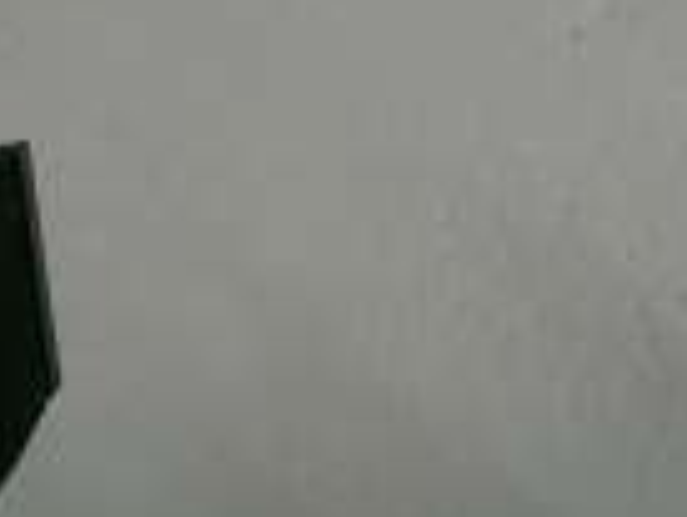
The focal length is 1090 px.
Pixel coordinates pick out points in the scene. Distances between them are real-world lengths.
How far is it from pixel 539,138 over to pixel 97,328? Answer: 2.8 inches
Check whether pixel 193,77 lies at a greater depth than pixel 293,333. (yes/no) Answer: Yes
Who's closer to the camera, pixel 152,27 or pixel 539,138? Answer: Pixel 539,138
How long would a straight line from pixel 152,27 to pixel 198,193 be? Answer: 1.6 inches
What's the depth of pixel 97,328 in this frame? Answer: 6.6 inches
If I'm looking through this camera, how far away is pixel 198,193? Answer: 6.9 inches
